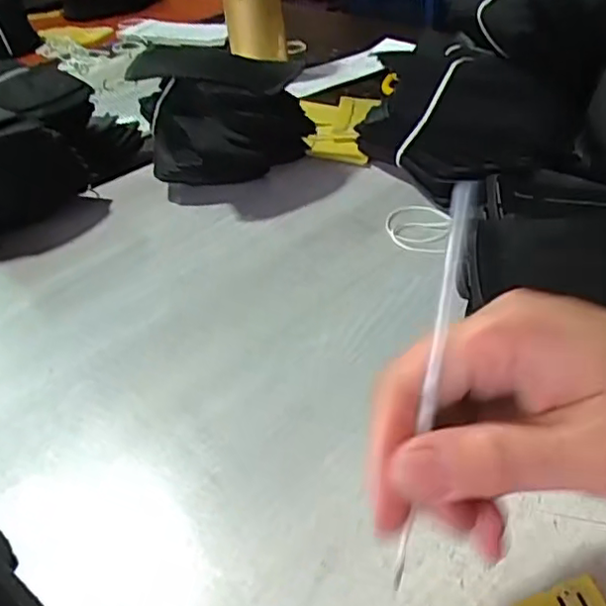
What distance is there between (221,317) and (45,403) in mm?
117

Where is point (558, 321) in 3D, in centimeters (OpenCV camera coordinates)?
(7.5, 0.5, 18.2)

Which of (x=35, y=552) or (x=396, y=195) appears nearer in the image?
(x=35, y=552)

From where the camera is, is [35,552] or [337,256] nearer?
[35,552]

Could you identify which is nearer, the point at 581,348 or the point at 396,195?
the point at 581,348

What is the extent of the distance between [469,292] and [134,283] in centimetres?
23.3

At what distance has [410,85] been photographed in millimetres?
496

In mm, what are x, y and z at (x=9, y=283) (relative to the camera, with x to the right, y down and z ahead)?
(-213, -14, 451)

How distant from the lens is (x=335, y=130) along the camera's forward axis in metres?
0.619

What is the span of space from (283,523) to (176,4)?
1.200 m

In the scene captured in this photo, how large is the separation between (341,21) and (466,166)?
71.3cm

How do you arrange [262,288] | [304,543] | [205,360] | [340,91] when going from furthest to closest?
[340,91]
[262,288]
[205,360]
[304,543]

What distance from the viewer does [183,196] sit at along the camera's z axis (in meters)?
0.531

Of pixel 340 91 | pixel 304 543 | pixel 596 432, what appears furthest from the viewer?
pixel 340 91

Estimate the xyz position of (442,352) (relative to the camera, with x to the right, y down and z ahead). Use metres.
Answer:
(0.042, 0.015, 0.188)

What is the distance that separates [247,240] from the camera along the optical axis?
0.476m

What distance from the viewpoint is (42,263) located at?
0.472 m

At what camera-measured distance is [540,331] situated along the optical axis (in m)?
0.179

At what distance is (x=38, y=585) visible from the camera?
265 millimetres

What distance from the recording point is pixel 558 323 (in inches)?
7.14

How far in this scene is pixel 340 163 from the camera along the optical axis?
0.570 meters

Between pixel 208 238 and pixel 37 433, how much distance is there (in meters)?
0.207

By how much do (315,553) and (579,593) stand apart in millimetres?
107
